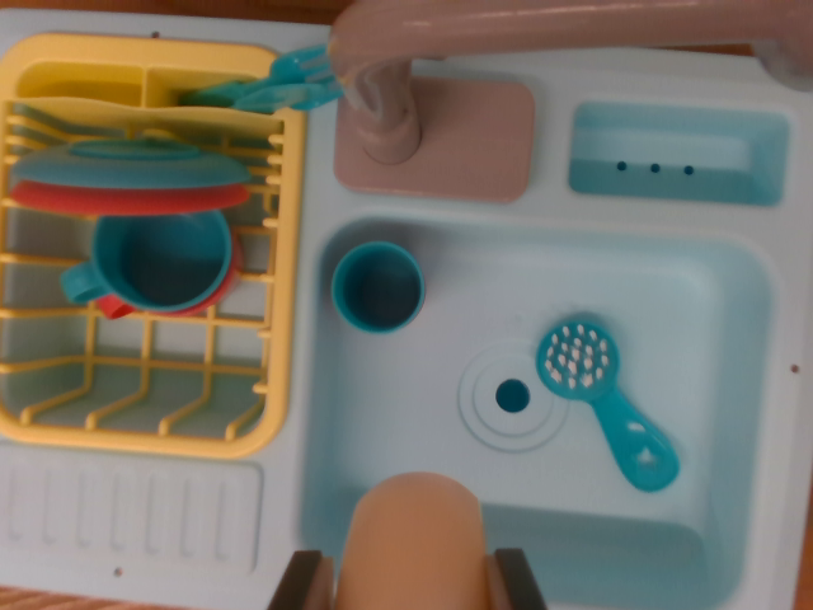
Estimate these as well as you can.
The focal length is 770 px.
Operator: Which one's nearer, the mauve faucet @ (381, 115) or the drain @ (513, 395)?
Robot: the mauve faucet
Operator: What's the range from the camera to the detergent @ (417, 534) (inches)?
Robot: roughly 5.6 in
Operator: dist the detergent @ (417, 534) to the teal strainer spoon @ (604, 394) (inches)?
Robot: roughly 10.2 in
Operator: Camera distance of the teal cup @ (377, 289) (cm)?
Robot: roughly 39.9 cm
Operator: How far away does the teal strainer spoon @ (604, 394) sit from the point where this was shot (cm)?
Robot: roughly 38.5 cm
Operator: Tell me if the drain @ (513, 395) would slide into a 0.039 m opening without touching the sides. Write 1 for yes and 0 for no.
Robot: 1
